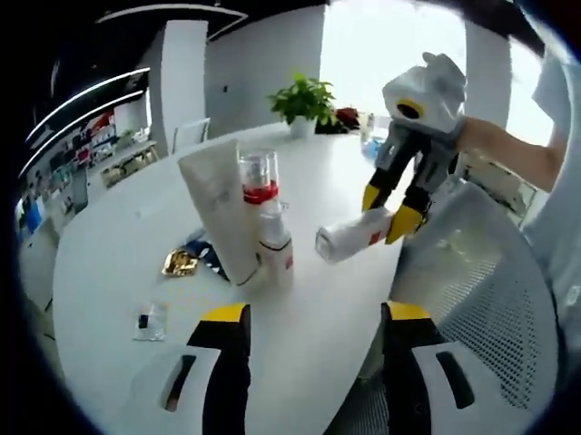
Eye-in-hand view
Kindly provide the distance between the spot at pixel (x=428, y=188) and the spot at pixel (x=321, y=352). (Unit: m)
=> 0.202 meters
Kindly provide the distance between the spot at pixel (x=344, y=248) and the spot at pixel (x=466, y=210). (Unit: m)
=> 0.223 meters
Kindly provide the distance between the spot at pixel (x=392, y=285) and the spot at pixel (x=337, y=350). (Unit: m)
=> 0.124 meters
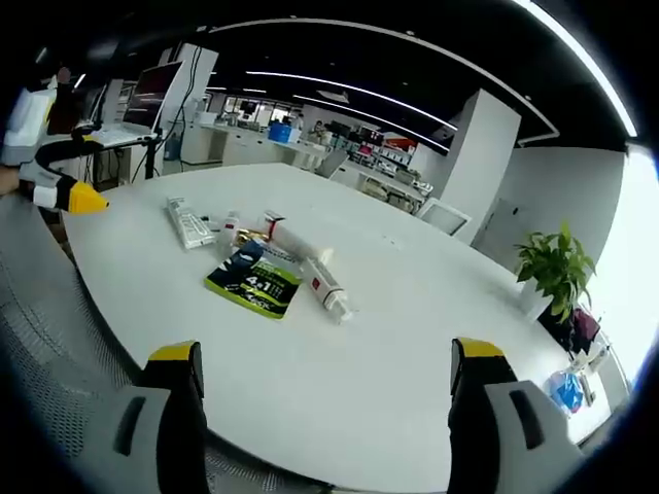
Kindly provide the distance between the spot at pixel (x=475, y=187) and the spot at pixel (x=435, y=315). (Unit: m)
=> 2.539 meters
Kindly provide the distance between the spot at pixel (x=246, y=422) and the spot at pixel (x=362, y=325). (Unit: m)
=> 0.201 meters
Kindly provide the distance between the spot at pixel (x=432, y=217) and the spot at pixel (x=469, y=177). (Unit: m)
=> 1.584 meters
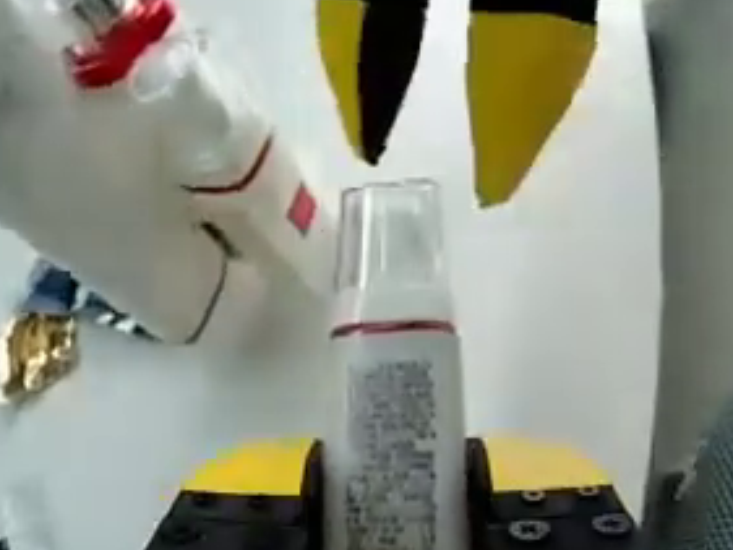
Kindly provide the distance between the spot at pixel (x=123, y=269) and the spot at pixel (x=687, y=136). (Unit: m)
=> 0.230 meters
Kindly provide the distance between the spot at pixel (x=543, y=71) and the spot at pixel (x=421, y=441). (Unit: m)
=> 0.077 meters
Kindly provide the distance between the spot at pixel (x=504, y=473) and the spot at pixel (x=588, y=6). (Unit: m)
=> 0.092 meters
